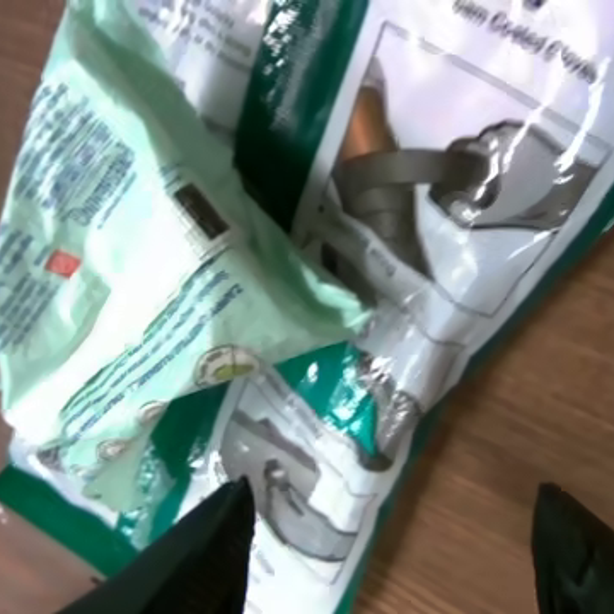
For alignment with the pale green packet near (152,292), how should the TCP move across and up or down in its own frame (centimetres)?

4.4 cm left, 3.1 cm up

Approach-axis distance from fingertips to the pale green packet near (152,292), please. Answer in centimetres.

2.1 cm

